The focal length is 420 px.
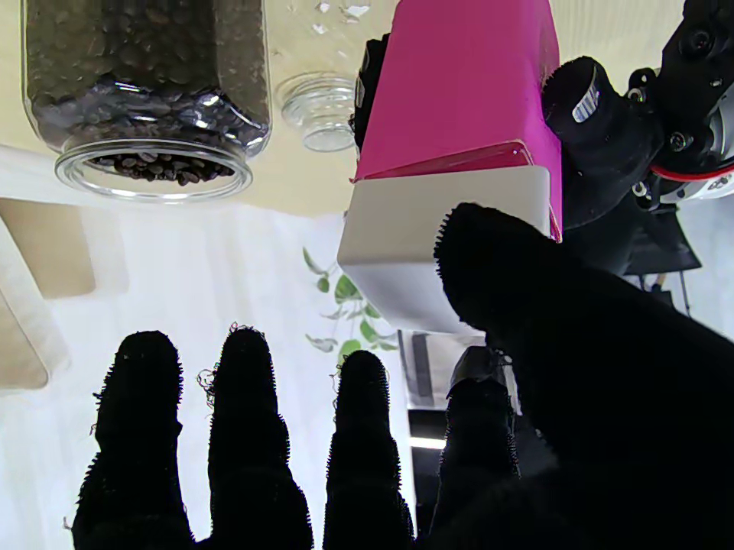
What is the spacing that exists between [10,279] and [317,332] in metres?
0.613

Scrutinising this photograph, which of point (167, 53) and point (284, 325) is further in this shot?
point (284, 325)

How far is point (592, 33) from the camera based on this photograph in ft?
1.143

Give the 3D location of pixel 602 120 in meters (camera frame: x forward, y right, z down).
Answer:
(0.154, 0.086, -0.056)

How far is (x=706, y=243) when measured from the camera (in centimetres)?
223.7

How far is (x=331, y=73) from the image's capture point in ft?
1.265

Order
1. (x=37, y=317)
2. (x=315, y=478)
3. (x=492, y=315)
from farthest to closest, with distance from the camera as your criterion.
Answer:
(x=315, y=478), (x=37, y=317), (x=492, y=315)

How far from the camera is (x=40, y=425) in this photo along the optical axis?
428mm

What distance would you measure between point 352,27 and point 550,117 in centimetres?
23.8

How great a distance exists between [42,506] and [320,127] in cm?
48.2

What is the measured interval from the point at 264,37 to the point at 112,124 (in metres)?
0.103

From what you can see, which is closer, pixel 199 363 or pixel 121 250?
pixel 121 250

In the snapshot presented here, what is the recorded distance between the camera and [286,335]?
2.796ft

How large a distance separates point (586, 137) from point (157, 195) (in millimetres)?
227

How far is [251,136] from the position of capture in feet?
0.723

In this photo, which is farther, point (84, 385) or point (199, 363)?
point (199, 363)

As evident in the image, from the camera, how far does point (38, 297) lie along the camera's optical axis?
0.450 meters

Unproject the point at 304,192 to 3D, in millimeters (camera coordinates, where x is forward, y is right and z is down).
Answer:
(796, -119, -157)

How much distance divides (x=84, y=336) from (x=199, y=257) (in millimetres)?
230

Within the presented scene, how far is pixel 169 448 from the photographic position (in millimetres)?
100

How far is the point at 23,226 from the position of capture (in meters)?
0.457

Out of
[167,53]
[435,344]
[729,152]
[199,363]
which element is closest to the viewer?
[167,53]

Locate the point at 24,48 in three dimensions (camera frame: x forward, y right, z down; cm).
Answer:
(18.2, -15.6, -10.3)
